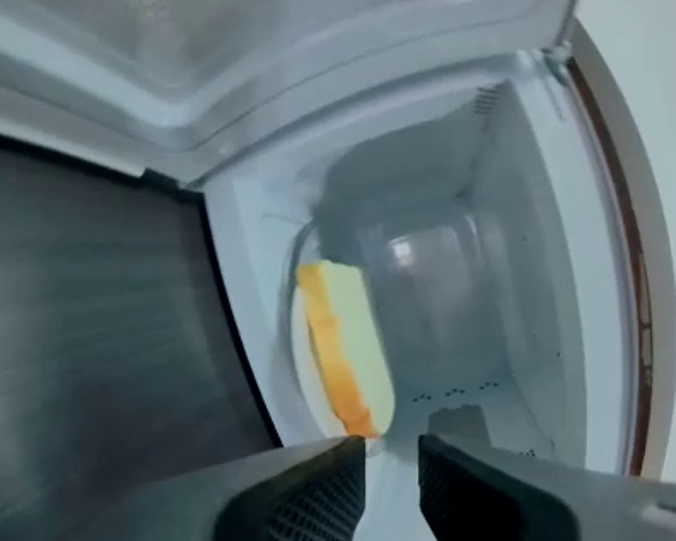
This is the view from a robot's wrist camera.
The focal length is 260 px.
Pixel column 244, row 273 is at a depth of 191 millimeters.
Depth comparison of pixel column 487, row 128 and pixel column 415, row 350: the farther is pixel column 415, row 350.
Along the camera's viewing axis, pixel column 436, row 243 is 381 millimeters out.
